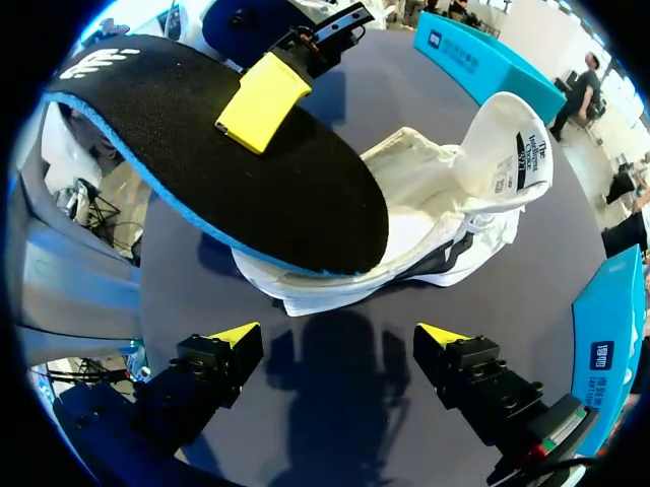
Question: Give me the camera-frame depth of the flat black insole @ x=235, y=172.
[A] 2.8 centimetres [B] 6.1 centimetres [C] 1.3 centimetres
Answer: B

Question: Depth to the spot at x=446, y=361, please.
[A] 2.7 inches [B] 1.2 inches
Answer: A

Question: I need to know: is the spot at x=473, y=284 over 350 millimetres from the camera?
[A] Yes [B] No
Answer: B

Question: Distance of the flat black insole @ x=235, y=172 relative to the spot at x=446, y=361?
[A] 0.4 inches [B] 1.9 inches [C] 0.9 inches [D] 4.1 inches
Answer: D

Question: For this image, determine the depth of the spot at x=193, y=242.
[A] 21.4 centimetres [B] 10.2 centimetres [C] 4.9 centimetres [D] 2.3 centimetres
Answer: A

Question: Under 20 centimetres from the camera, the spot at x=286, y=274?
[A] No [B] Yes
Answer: B

